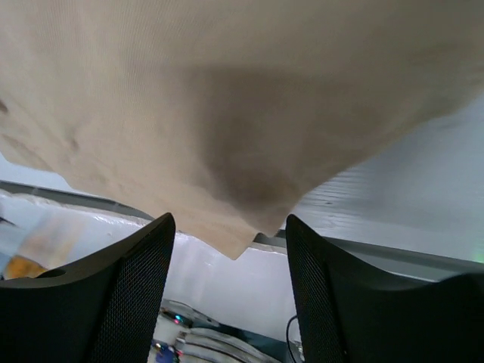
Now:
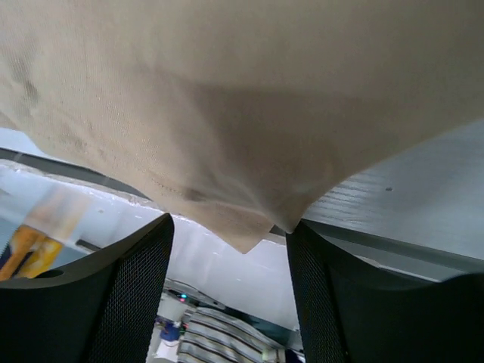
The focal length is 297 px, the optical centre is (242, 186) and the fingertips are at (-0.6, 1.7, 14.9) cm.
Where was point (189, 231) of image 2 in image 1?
[185, 246]
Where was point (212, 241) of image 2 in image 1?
[206, 254]
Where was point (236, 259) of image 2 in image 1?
[229, 269]
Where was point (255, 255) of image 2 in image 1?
[247, 263]
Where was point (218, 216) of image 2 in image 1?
[211, 230]
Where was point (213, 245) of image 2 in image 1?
[207, 257]
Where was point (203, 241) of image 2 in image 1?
[198, 255]
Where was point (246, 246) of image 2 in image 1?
[236, 253]
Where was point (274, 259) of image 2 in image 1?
[263, 266]
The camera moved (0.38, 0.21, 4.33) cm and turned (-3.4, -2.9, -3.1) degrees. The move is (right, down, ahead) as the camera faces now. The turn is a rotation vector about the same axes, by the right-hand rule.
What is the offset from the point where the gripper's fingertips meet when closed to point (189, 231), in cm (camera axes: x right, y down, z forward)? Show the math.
In image 1: (185, 246)
Lens distortion: small
Corrected for the turn = (185, 246) rotated by (3.4, 2.9, 3.1) degrees = (198, 225)
Disparity in x = 198 - 189 = 9 px, too small to triangulate
Depth: about 22.2 cm
Right of the camera = (x - centre x) * depth / focal length = (189 - 242) * 22.2 / 297 = -4.0 cm
Down from the camera = (y - centre y) * depth / focal length = (231 - 186) * 22.2 / 297 = 3.4 cm
From the fingertips = (right, down, depth) - fingertips = (-4.0, 3.4, 22.2) - (-0.6, 1.7, 14.9) = (-3.4, 1.7, 7.3) cm
Would closing now pinch that exact spot? no
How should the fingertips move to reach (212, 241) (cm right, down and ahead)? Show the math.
In image 1: (206, 254)
Lens distortion: small
Corrected for the turn = (206, 254) rotated by (3.4, 2.9, 3.1) degrees = (218, 234)
Disparity in y = 234 - 241 = -7 px, too small to triangulate
Depth: about 22.4 cm
Right of the camera = (x - centre x) * depth / focal length = (212 - 242) * 22.4 / 297 = -2.3 cm
Down from the camera = (y - centre y) * depth / focal length = (241 - 186) * 22.4 / 297 = 4.1 cm
From the fingertips = (right, down, depth) - fingertips = (-2.3, 4.1, 22.4) - (-0.6, 1.7, 14.9) = (-1.7, 2.4, 7.5) cm
Would closing now pinch that exact spot? no
